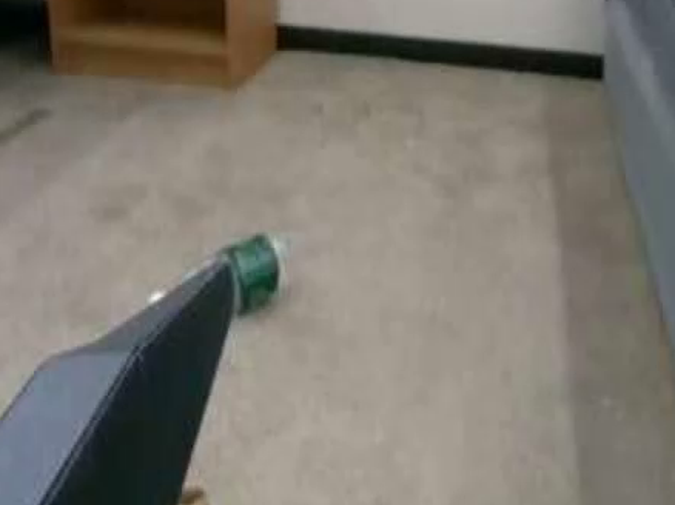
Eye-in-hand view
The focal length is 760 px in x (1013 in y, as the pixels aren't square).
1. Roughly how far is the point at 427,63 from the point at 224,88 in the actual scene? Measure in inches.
Approx. 19.6 in
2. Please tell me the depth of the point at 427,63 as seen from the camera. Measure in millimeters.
Approx. 1843 mm
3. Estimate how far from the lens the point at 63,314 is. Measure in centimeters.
Approx. 94.8 cm
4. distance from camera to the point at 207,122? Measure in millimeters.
Approx. 1497 mm
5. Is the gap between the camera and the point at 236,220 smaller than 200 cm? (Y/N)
Y
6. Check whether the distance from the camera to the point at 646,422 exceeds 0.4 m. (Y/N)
Y
